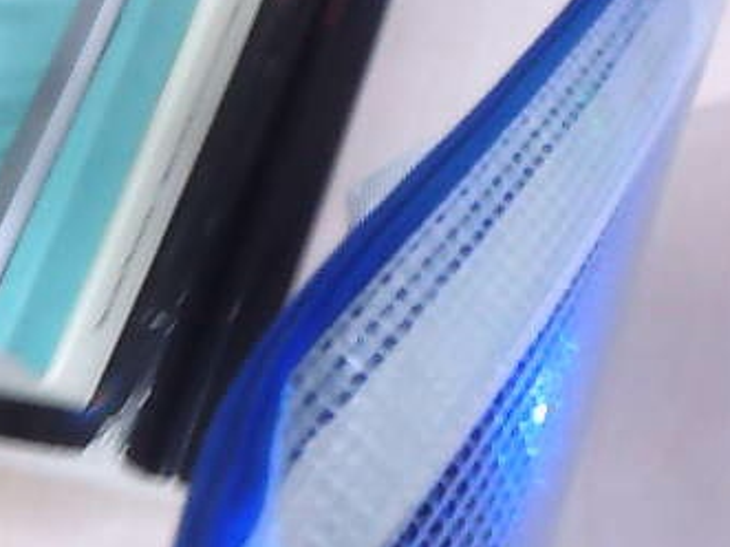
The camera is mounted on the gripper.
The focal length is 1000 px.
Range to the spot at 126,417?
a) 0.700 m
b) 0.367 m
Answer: b
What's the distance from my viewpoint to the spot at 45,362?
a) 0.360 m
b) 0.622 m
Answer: a
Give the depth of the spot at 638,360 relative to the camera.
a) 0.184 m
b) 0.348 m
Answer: b
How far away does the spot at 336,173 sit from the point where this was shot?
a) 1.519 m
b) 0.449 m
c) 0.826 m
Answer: b
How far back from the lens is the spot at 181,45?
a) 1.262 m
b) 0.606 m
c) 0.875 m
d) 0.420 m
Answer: d
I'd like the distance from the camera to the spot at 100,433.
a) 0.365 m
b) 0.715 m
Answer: a
